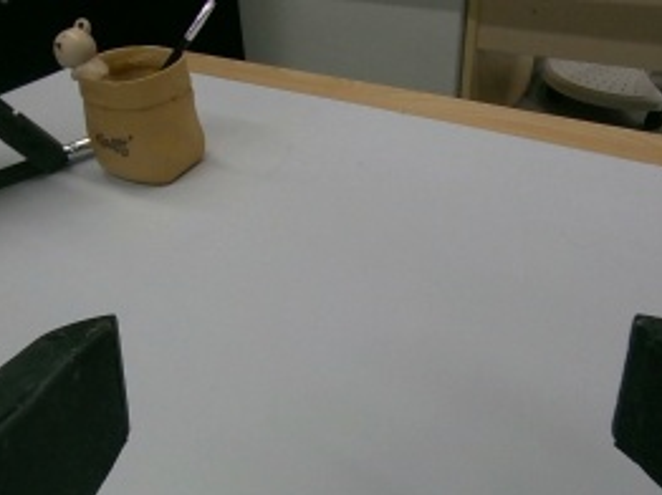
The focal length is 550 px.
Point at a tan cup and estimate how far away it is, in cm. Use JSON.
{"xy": [145, 130], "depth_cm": 37.3}
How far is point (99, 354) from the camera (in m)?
0.082
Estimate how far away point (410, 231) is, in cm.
33.6
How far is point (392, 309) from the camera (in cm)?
28.5
